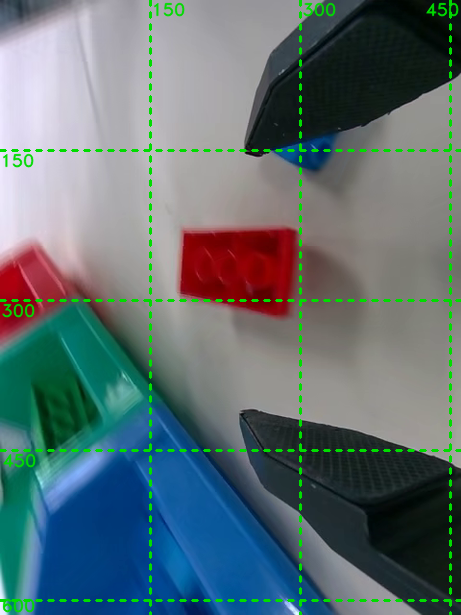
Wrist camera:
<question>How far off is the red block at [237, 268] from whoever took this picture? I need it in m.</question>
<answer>0.152</answer>
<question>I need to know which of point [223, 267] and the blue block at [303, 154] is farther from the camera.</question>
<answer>point [223, 267]</answer>
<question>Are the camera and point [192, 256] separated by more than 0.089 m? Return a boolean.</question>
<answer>true</answer>
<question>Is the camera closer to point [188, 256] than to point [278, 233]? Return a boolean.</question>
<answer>false</answer>
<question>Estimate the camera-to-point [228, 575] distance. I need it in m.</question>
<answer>0.130</answer>
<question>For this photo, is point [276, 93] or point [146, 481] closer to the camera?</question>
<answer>point [276, 93]</answer>
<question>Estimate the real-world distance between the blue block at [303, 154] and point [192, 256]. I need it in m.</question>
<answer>0.066</answer>
